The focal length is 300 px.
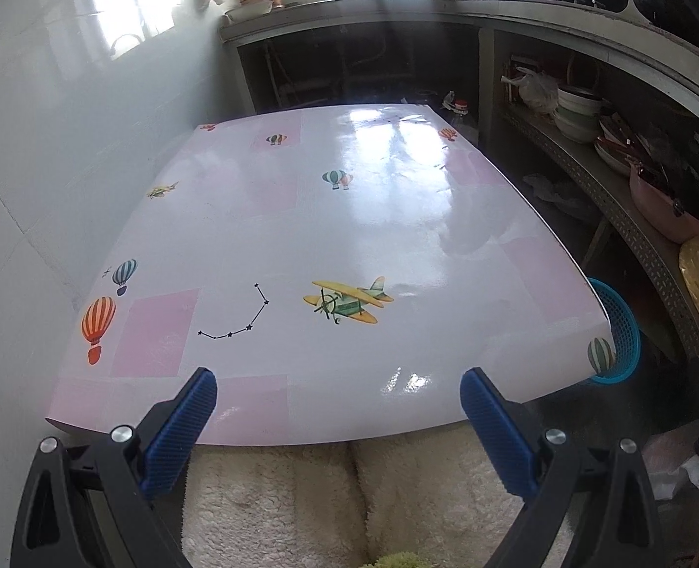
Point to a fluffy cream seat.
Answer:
(286,499)

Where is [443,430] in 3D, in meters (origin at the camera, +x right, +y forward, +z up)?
(0.062, 0.174, -0.094)

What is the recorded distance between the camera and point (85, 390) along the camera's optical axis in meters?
0.196

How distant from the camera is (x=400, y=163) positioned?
1.208 ft

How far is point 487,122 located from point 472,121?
0.191 ft

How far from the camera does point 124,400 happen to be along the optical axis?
0.624 feet

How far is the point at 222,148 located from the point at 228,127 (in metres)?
0.133

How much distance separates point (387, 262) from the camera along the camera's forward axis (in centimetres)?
25.7

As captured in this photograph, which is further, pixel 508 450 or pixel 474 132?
pixel 474 132

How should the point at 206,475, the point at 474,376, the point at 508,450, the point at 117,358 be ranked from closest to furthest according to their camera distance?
the point at 508,450, the point at 474,376, the point at 206,475, the point at 117,358

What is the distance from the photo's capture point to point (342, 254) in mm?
270

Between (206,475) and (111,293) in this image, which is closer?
(206,475)

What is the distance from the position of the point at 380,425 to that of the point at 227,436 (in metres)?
0.101

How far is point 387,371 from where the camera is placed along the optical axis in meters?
0.193

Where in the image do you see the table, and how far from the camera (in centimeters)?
[286,234], 29.9 centimeters

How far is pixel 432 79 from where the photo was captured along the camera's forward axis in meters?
1.186

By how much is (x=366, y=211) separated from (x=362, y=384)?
0.184 meters

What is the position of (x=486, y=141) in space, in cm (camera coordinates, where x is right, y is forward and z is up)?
(53.8, 100.2, 55.7)

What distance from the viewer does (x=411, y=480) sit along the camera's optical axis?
0.178 metres
